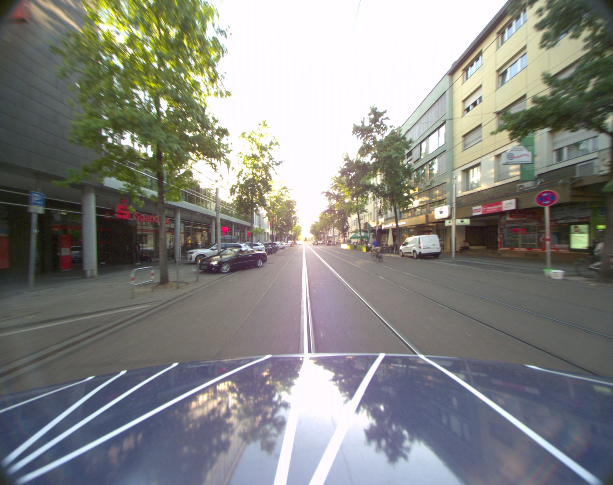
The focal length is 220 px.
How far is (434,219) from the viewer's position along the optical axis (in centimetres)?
1952

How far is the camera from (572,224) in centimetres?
1267

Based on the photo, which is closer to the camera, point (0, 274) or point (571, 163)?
point (0, 274)

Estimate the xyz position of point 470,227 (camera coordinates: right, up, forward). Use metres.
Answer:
(14.99, 1.39, 20.02)

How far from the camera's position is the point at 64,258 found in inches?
477

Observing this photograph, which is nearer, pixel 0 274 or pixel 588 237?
pixel 0 274

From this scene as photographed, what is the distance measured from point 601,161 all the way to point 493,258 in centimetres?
803

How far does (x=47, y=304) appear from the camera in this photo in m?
6.20

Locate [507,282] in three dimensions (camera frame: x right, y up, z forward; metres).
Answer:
(7.34, -1.48, 7.99)

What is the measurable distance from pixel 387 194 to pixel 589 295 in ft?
64.3

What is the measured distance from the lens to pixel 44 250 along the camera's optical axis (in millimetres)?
11368

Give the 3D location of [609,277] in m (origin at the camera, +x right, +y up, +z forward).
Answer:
(9.68, -1.13, 6.96)

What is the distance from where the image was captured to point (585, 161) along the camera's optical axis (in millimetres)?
10771

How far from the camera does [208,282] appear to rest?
9.82 m

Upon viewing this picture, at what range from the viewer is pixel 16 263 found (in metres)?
9.39

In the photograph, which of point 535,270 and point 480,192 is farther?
point 480,192

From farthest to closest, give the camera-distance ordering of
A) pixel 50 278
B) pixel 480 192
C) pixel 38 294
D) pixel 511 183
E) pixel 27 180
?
pixel 480 192
pixel 511 183
pixel 50 278
pixel 27 180
pixel 38 294

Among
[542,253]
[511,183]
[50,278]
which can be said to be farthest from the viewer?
[511,183]

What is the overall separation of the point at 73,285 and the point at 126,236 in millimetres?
7905

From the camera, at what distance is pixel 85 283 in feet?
29.6

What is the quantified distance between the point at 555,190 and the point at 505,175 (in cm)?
660

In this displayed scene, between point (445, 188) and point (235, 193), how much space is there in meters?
20.5

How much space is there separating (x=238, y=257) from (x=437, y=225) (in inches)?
807
